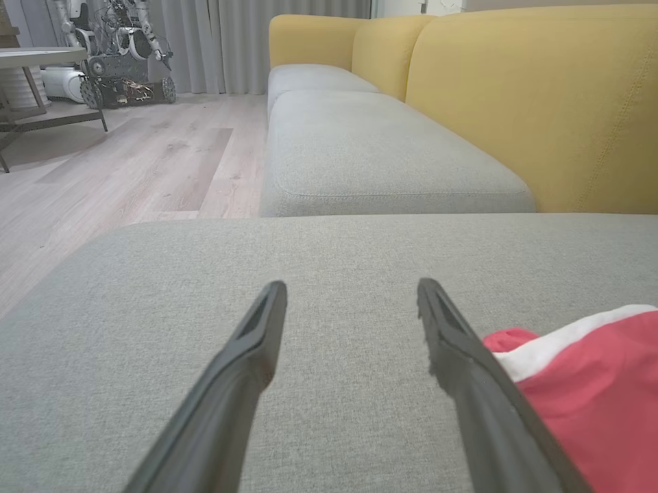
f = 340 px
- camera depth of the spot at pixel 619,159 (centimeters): 58
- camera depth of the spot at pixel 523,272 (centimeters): 33
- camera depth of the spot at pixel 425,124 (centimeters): 99
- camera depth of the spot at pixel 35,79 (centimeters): 258
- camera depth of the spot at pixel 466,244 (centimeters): 38
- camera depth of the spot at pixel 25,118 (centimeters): 241
